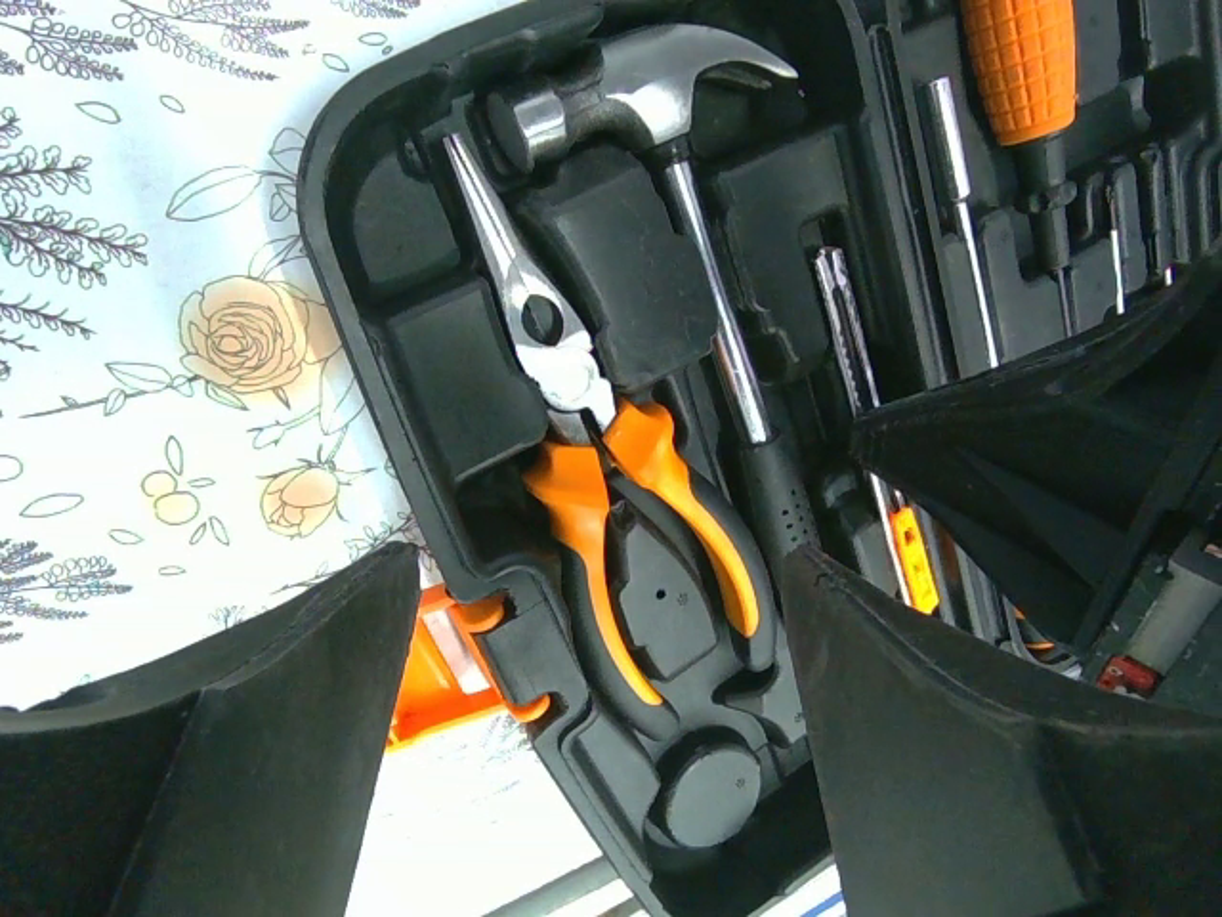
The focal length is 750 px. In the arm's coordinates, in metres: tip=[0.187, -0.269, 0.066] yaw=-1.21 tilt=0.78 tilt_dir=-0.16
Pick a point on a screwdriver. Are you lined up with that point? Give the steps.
Screwdriver: pixel (1020, 39)
Going straight down, the gripper lands at: (533, 516)
Gap right in the picture ≈ 0.145 m
Gap up in the picture ≈ 0.125 m
Picture right, in the arm's axes = (cos(yaw), sin(yaw)) = (cos(-1.21), sin(-1.21)) = (0.353, -0.936)
Picture up, in the arm's axes = (-sin(yaw), cos(yaw)) = (0.936, 0.353)
Move = gap right * picture right + gap up * picture up = 0.145 * (0.353, -0.936) + 0.125 * (0.936, 0.353) = (0.168, -0.092) m
Goal = tip + move = (0.187, -0.269) + (0.168, -0.092) = (0.355, -0.361) m
Distance to move = sqrt(0.168^2 + (-0.092)^2) = 0.192 m
Lined up (within 0.02 m)? 0.192 >= 0.02, so no
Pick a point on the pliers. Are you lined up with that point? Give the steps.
Pliers: pixel (554, 344)
Going straight down, the gripper lands at: (533, 516)
Gap right in the picture ≈ 0.006 m
Gap up in the picture ≈ 0.042 m
Picture right, in the arm's axes = (cos(yaw), sin(yaw)) = (cos(-1.21), sin(-1.21)) = (0.353, -0.936)
Picture up, in the arm's axes = (-sin(yaw), cos(yaw)) = (0.936, 0.353)
Move = gap right * picture right + gap up * picture up = 0.006 * (0.353, -0.936) + 0.042 * (0.936, 0.353) = (0.041, 0.009) m
Goal = tip + move = (0.187, -0.269) + (0.041, 0.009) = (0.228, -0.260) m
Distance to move = sqrt(0.041^2 + 0.009^2) = 0.042 m
Lined up (within 0.02 m)? 0.042 >= 0.02, so no
